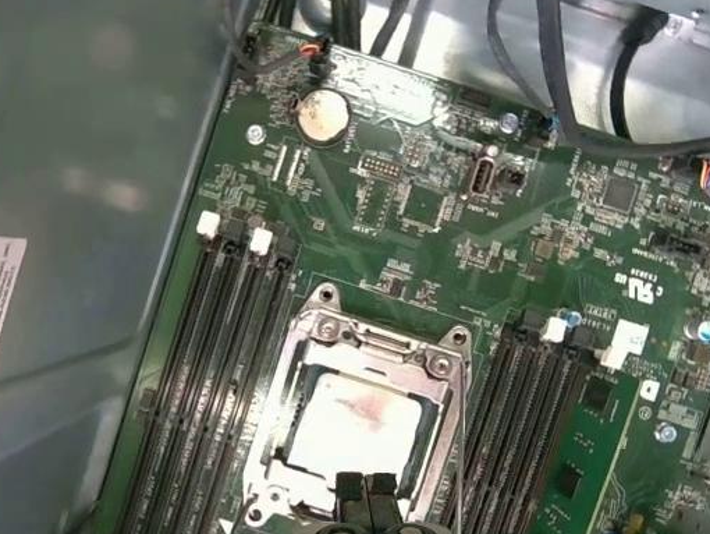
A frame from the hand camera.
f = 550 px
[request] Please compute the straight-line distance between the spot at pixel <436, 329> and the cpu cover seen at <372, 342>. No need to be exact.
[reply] ~27 millimeters
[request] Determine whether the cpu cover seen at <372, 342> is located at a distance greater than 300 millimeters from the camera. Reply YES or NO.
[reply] NO
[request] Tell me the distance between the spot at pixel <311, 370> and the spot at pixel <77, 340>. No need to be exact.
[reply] ~88 millimeters
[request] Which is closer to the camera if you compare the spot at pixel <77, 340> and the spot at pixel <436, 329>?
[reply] the spot at pixel <77, 340>
